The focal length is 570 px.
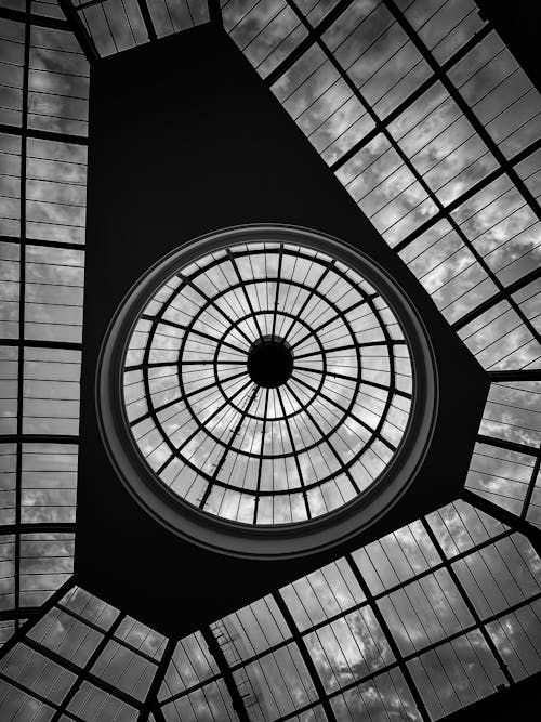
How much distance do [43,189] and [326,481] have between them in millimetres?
14174

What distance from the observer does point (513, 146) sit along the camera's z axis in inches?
613

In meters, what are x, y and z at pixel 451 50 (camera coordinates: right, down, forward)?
(4.67, -8.00, 14.73)

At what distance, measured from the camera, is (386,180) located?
16922 millimetres

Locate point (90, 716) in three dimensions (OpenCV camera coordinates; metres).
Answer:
(-6.53, 12.86, 20.73)

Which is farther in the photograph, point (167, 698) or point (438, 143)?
point (167, 698)

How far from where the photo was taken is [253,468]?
2267 cm

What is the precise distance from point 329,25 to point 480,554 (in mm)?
17739

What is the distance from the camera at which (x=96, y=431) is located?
19125 mm

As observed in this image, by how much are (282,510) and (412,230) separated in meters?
11.5

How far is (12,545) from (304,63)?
17.9 metres

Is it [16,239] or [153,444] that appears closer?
[16,239]

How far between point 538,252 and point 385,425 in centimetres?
813

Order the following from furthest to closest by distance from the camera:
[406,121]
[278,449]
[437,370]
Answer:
1. [278,449]
2. [437,370]
3. [406,121]

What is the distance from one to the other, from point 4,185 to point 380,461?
50.7ft

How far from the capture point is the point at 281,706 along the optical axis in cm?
2094

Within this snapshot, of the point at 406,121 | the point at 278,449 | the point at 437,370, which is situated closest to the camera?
the point at 406,121

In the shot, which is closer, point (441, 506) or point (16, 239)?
point (16, 239)

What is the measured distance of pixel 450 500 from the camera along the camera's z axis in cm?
2027

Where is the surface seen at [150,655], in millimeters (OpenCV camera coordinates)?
(-4446, 10945, 21281)

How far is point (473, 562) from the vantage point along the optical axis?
20.6 meters

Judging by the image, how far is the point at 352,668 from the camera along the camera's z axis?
2081 centimetres

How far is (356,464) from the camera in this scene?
2188cm
